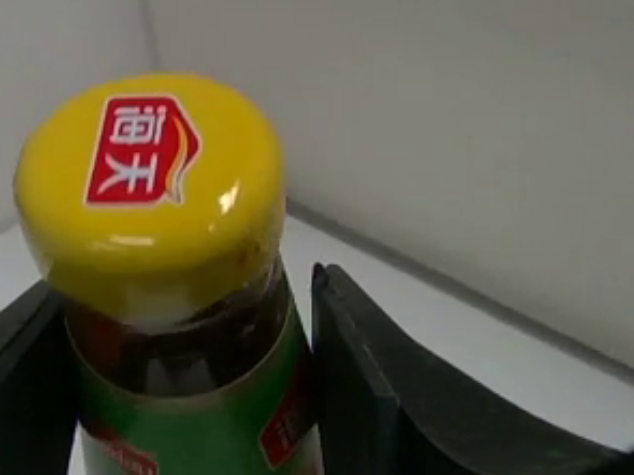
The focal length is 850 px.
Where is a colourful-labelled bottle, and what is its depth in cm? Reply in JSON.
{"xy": [151, 179], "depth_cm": 10.2}
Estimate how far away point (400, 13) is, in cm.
66.8
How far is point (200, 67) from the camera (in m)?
0.879
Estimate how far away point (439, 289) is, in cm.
73.8
